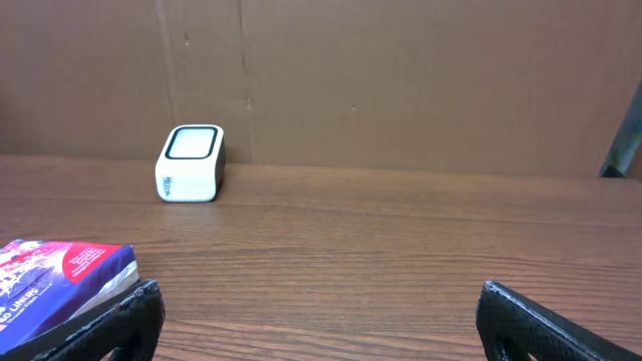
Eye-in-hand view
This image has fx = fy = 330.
The left/right gap between the gripper fingers and the red label @ (85, 255) measures 0.217 meters to the left.
The estimated depth of the red label @ (85, 255) from the camera is 0.300 meters.
